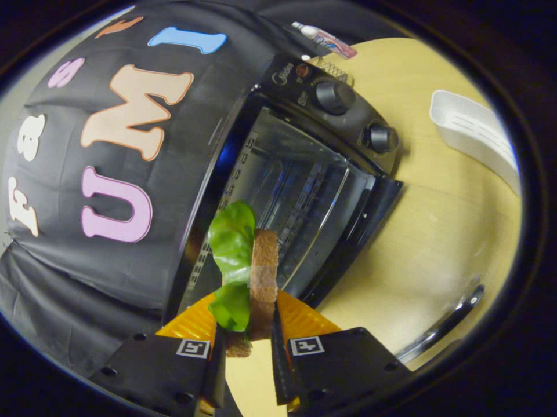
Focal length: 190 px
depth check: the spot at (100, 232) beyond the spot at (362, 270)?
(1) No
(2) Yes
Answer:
(2) Yes
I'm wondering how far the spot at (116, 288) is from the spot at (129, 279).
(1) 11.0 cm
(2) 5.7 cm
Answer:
(1) 11.0 cm
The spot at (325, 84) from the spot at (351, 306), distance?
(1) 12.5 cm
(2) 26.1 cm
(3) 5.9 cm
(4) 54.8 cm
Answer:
(2) 26.1 cm
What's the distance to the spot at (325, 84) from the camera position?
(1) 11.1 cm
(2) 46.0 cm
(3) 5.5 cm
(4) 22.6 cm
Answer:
(1) 11.1 cm
